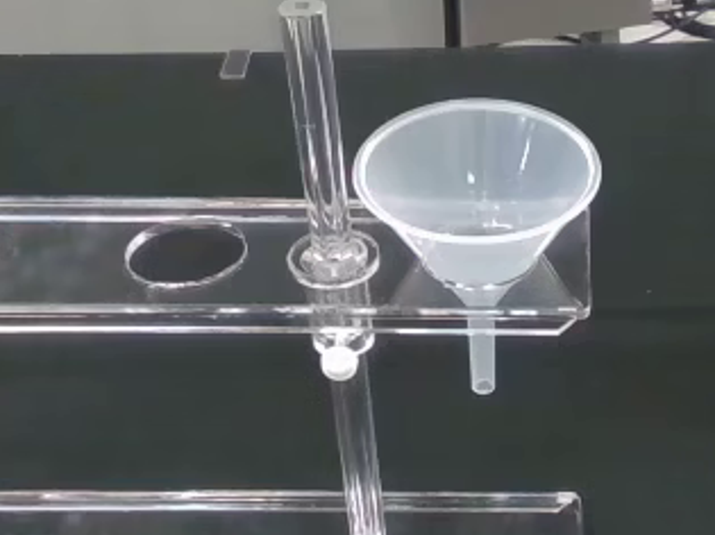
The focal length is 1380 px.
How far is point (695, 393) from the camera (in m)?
0.748
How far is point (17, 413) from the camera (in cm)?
73.6
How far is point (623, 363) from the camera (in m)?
0.768
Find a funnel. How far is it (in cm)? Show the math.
Pixel: (480, 211)
Edges: (421, 268), (600, 161)
Apparent size = √((600 - 421)² + (268 - 161)²) = 209 px
Physical size ≈ 7.6 cm
Depth = focal length · physical size / apparent size = 1380 · 7.6 / 209 = 50.2 cm
